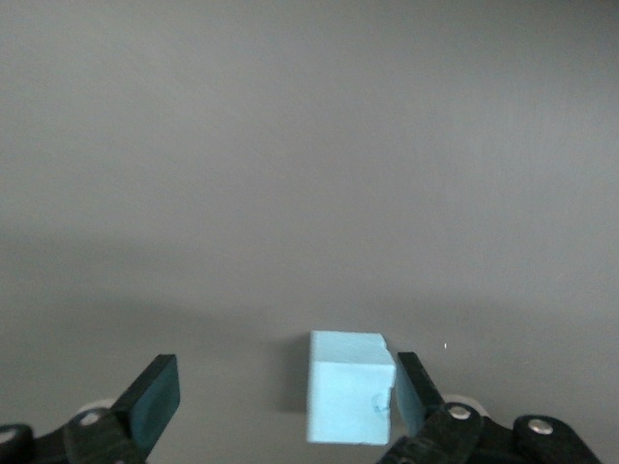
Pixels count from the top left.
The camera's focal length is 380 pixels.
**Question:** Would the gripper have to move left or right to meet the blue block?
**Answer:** right

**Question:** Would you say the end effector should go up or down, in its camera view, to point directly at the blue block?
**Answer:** down

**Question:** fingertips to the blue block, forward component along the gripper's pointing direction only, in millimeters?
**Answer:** 91mm

